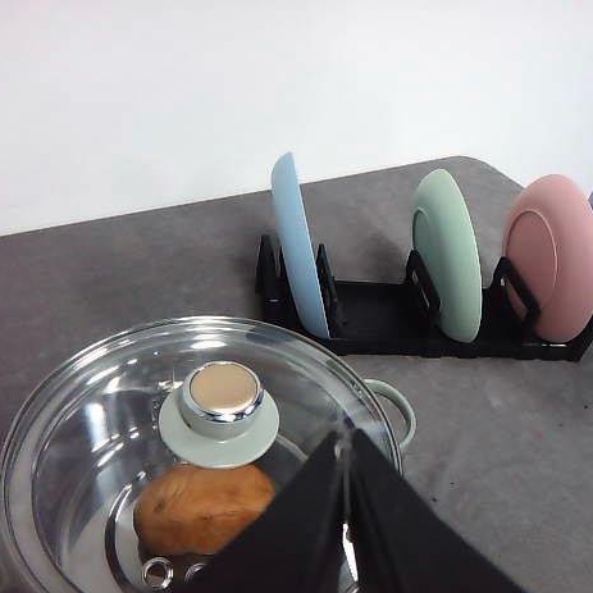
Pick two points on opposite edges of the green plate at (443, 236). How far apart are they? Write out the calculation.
True span ~ 19.2 cm
Edges: (425, 177), (473, 340)
Span in the image = sqrt((473 - 425)**2 + (340 - 177)**2) = 170 px
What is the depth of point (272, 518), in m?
0.090
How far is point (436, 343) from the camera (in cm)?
68.5
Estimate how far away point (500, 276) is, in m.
0.771
